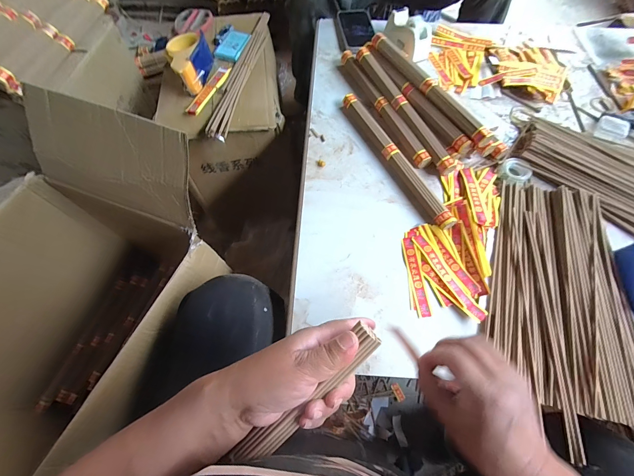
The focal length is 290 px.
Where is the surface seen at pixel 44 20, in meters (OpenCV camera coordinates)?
(-0.571, -0.455, 0.606)

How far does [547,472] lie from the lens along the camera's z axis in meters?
0.208

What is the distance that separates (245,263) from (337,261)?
0.374 meters

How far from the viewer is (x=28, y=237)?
0.548m

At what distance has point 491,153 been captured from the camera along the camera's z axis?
0.502 m

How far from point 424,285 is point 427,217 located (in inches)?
4.37

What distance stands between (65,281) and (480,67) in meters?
1.026

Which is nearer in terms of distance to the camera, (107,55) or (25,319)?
(25,319)

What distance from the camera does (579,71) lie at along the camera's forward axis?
0.629 m

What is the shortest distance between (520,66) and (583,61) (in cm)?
19.1

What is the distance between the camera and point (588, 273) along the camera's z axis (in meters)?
0.395

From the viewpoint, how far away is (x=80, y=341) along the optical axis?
27.61 inches

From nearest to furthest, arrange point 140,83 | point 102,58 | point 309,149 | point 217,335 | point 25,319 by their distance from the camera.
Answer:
point 217,335 → point 309,149 → point 25,319 → point 102,58 → point 140,83

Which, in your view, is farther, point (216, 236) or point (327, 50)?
point (216, 236)

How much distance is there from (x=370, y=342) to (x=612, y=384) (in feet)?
1.085

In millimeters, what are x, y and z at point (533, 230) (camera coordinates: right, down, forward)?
(327, -12, 437)

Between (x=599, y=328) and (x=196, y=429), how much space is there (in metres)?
0.471

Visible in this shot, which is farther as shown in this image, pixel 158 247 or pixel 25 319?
pixel 158 247

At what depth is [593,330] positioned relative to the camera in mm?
363

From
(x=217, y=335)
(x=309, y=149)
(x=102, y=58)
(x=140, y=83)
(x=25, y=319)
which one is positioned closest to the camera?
(x=217, y=335)

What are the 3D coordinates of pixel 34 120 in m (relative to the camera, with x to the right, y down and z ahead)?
(-0.441, -0.183, 0.451)

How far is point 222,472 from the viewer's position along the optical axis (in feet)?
0.677

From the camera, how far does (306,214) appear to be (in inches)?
18.43
